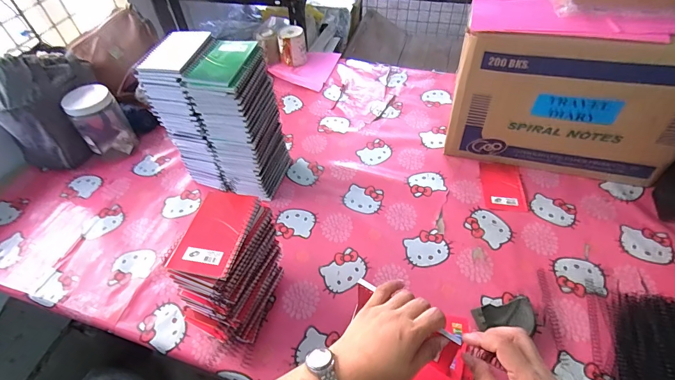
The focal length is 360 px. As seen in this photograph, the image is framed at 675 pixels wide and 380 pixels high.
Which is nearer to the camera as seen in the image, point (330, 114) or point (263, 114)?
point (263, 114)

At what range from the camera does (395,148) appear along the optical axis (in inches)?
33.03

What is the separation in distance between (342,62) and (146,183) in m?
0.65

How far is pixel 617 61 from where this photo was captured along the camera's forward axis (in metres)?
0.55

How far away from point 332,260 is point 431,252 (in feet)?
0.59

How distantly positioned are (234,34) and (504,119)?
1.10 m

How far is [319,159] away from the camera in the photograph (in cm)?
82.3

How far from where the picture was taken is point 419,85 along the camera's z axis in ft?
3.24

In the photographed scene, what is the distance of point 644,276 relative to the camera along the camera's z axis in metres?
0.59

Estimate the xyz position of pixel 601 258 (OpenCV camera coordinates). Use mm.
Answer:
(463, 119, 623)

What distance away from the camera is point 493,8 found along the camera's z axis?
0.59m

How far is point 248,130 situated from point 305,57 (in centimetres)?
56.0

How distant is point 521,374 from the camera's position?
12.89 inches

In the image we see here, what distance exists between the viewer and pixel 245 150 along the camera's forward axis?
65.0cm

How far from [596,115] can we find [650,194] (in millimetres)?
222

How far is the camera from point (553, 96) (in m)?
0.63

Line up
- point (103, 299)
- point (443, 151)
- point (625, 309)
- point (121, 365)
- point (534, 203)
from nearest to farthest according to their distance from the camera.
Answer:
1. point (625, 309)
2. point (103, 299)
3. point (534, 203)
4. point (443, 151)
5. point (121, 365)

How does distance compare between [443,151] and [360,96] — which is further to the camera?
[360,96]

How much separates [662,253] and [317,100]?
80.1 cm

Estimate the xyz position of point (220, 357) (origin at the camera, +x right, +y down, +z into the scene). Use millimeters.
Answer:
(-176, 251, 534)

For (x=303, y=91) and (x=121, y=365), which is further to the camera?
(x=121, y=365)

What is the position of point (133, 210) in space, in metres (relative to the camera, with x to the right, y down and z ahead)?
(-0.434, 0.044, 0.756)

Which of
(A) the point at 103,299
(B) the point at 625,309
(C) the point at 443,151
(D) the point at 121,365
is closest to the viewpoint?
(B) the point at 625,309
